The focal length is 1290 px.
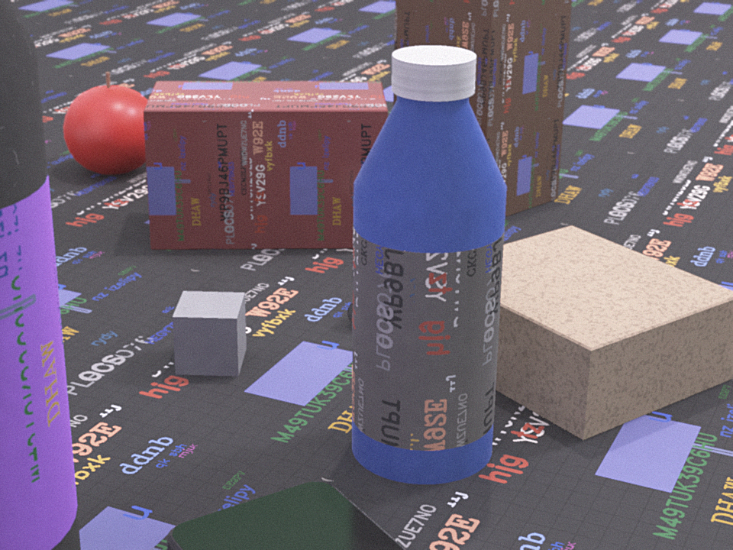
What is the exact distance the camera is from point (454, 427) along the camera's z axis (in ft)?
1.611

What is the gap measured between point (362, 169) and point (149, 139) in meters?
0.248

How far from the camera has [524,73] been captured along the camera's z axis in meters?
0.748

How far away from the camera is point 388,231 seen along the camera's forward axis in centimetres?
46.3

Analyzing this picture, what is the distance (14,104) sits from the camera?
1.108 feet

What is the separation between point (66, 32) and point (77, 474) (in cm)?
81.5

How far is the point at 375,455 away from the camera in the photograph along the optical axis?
502 millimetres

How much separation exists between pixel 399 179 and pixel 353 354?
8.1 cm

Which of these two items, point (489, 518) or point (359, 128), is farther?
point (359, 128)

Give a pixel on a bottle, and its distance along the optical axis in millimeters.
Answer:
(427,278), 465 millimeters

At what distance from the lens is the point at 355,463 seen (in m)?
0.512

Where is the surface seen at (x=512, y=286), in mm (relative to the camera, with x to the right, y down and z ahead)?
(65, 5, 571)

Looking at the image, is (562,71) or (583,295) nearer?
(583,295)

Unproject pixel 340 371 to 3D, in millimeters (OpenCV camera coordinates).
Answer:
(-12, 44, 586)

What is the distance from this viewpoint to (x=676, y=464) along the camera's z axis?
0.514 meters

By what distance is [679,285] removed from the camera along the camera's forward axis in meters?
0.574

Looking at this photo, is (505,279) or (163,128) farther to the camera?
(163,128)

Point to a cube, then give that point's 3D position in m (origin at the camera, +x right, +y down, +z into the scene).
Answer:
[209, 333], at (-0.070, 0.026, 0.573)

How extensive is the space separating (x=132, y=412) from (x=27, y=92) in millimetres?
231
